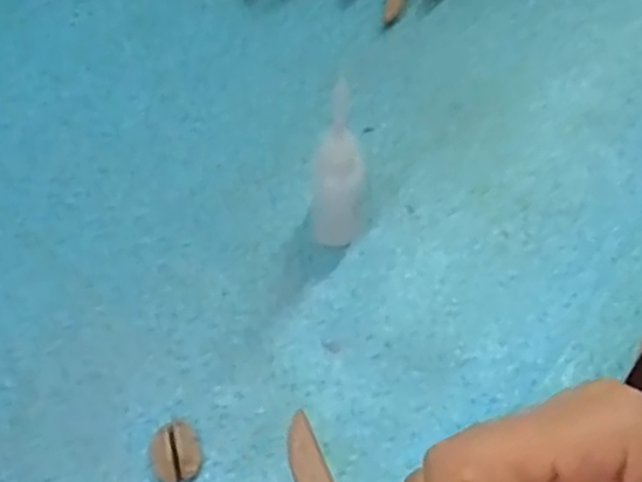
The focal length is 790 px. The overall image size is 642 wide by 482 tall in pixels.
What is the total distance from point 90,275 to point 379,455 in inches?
6.01

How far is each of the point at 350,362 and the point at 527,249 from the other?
10.1 cm

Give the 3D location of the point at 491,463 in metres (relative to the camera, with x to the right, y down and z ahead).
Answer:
(0.038, 0.050, 0.176)

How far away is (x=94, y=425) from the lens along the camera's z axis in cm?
32.9

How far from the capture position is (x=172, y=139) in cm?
39.9

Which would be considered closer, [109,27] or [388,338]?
[388,338]

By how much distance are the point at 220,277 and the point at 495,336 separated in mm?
126

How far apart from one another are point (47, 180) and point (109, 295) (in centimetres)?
7.2

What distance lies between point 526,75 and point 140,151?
204 mm

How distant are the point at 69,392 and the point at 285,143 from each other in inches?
6.20

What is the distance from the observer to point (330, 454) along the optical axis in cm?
32.5

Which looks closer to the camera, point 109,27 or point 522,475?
point 522,475

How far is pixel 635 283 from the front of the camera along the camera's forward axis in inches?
14.45

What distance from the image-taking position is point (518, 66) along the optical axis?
42.2 centimetres

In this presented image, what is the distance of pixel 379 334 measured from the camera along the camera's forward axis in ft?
1.151

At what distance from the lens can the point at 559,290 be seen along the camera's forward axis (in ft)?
1.189

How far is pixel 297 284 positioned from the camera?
1.186ft

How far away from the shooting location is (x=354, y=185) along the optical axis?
333 millimetres

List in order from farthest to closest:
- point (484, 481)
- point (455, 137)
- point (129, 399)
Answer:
point (455, 137), point (129, 399), point (484, 481)

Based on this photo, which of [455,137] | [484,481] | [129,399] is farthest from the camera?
[455,137]

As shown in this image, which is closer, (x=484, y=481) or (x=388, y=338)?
(x=484, y=481)

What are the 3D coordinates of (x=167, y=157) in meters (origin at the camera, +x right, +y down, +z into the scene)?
(-0.076, -0.042, 0.394)

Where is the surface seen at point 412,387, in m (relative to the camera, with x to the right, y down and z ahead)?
(0.039, 0.063, 0.340)
